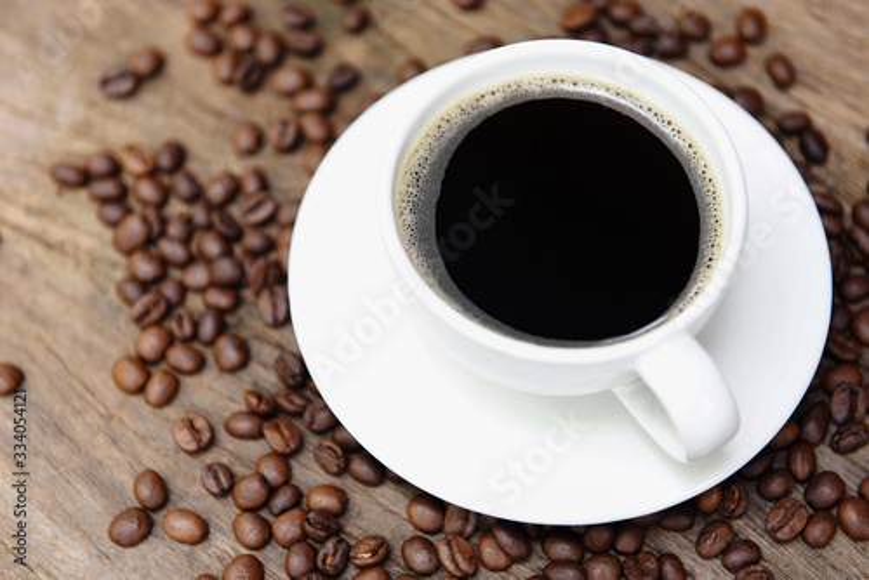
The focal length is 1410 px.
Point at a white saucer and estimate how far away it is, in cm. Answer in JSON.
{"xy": [524, 426], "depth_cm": 37.5}
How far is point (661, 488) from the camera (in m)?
0.367
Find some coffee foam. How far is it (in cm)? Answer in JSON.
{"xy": [511, 94], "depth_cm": 37.3}
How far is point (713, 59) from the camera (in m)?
0.459
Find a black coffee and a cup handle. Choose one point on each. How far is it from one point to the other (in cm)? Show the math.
Black coffee: at (560, 219), depth ≈ 37.1 cm
Cup handle: at (682, 398), depth ≈ 32.5 cm
Gap across the image ≈ 4.9 cm
Depth gap = 37.1 - 32.5 = 4.6 cm
Distance = sqrt(gap across the image^2 + depth gap^2) = sqrt(4.9^2 + 4.6^2) = 6.7 cm
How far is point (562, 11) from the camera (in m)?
0.469
